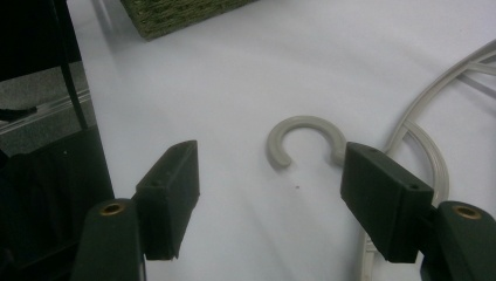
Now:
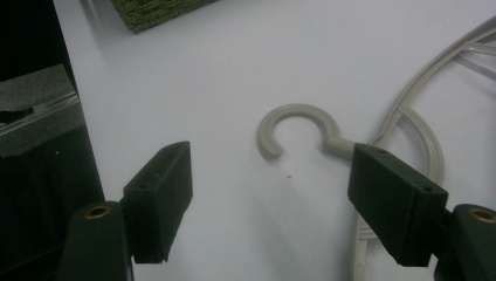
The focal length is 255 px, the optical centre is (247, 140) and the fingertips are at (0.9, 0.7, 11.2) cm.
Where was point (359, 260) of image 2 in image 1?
[366, 272]
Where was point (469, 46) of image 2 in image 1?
[473, 66]
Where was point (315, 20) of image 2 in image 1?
[324, 35]
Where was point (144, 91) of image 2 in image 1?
[155, 97]
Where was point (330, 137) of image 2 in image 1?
[338, 150]
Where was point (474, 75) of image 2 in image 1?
[477, 94]
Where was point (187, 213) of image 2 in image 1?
[194, 213]
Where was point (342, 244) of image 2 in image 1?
[349, 255]
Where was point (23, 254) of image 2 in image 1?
[30, 254]
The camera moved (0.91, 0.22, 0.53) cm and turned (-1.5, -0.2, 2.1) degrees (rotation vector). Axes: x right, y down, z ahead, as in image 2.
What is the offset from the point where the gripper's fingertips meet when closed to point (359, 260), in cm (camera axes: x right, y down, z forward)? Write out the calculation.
Same point in image 1: (366, 272)
Lens distortion: small, but the point shifts too little to triangulate reliably
Depth ~ 15.3 cm
Right of the camera = (x - centre x) * depth / focal length = (359 - 247) * 15.3 / 255 = 6.7 cm
Down from the camera = (y - centre y) * depth / focal length = (260 - 140) * 15.3 / 255 = 7.2 cm
From the fingertips = (right, down, depth) - fingertips = (6.7, 7.2, 15.3) - (0.9, 0.7, 11.2) = (5.8, 6.5, 4.1) cm
If I closed now, would that point be between the fingertips? no
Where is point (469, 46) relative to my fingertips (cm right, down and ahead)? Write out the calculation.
Same point in image 1: (473, 66)
Lens distortion: small
Corrected for the turn = (473, 66) rotated by (1.5, 0.2, -2.1) degrees = (473, 50)
Parallax in x = 473 - 469 = 4 px, too small to triangulate
Depth ~ 23.6 cm
Right of the camera ~ 20.7 cm
Down from the camera ~ -8.8 cm
From the fingertips = (right, down, depth) - fingertips = (20.7, -8.8, 23.6) - (0.9, 0.7, 11.2) = (19.8, -9.5, 12.4) cm
If I closed now, would that point be between the fingertips? no
